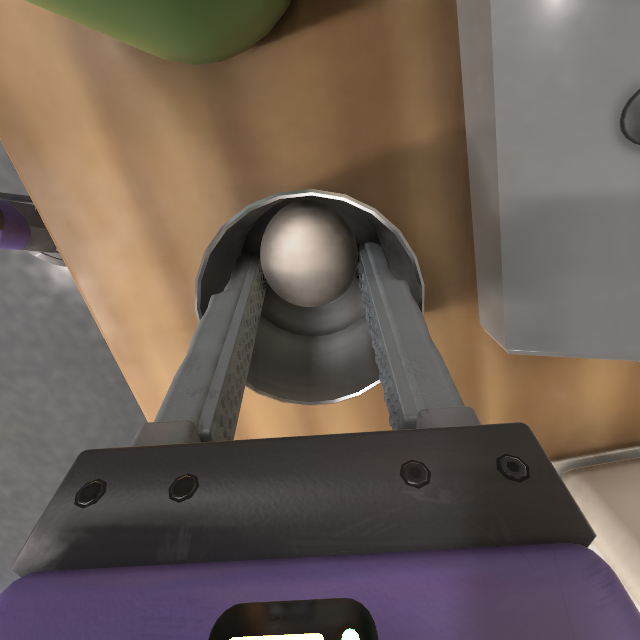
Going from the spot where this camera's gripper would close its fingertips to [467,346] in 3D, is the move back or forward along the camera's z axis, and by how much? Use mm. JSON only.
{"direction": "forward", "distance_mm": 41}

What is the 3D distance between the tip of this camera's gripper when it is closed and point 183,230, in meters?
0.069

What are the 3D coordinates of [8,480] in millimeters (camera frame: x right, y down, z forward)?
(-1236, 637, 1415)

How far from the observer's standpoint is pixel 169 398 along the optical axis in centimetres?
8.8

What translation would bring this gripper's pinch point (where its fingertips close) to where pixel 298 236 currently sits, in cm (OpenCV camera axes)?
(-0.3, -0.4, -4.0)

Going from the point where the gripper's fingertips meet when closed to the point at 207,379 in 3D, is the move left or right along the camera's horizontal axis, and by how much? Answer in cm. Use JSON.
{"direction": "left", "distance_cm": 2.5}

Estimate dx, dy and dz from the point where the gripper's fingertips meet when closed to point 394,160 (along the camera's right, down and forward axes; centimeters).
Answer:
(4.0, -4.9, 0.3)

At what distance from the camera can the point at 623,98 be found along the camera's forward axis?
109 millimetres

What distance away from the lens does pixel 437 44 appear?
5.97 inches

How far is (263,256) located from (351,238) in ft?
0.118

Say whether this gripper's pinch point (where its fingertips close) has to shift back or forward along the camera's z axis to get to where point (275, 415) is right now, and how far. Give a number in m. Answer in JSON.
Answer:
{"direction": "forward", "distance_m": 0.059}

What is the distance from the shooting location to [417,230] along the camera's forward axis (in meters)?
0.181

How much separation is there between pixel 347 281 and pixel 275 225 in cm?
3.8

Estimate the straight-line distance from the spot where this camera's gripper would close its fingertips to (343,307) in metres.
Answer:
0.039

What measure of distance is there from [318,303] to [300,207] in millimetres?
42

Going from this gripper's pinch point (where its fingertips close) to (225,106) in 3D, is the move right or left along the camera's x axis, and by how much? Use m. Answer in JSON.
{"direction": "left", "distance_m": 0.038}

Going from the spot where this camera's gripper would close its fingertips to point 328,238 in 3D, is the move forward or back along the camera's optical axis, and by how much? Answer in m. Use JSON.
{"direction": "back", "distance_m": 0.037}

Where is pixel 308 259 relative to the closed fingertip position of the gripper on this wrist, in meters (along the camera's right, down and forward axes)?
(0.000, 0.004, -0.036)

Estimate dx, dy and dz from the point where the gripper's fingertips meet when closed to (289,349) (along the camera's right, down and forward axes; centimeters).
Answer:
(-1.2, 4.1, 1.9)

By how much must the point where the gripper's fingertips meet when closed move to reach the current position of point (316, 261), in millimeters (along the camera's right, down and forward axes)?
(3, 5, -35)
